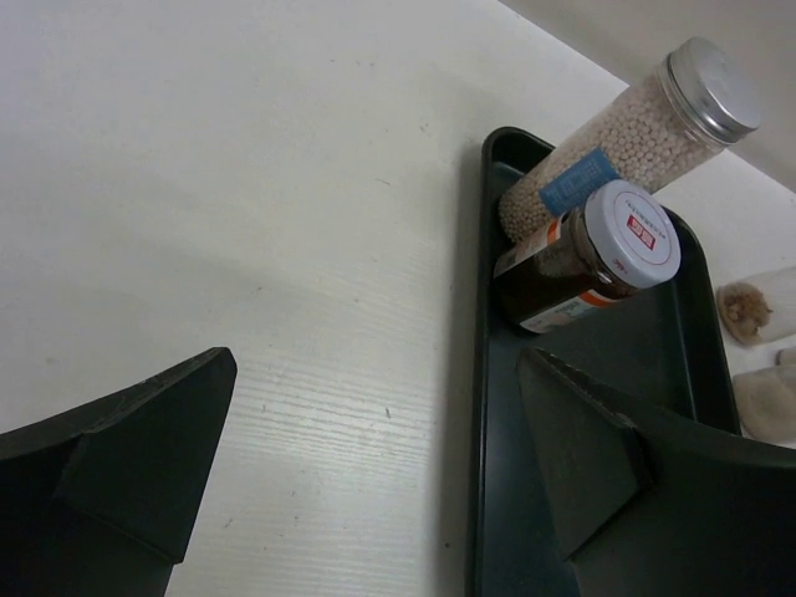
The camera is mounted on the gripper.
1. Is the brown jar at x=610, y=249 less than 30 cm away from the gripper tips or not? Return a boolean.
true
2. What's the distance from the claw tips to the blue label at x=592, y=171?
About 20.5 cm from the blue label at x=592, y=171.
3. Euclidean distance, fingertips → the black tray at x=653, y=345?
32.1 cm.
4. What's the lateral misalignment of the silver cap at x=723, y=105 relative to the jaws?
16.6 cm to the right to line up with the silver cap at x=723, y=105.
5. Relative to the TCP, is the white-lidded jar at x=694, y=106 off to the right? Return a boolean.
true
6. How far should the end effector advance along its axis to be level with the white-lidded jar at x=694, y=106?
14.2 cm in the pointing direction.
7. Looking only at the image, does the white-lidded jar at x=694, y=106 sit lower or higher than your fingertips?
The white-lidded jar at x=694, y=106 is higher in the image.
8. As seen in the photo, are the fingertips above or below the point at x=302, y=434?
The fingertips appear above the point at x=302, y=434 in the photo.
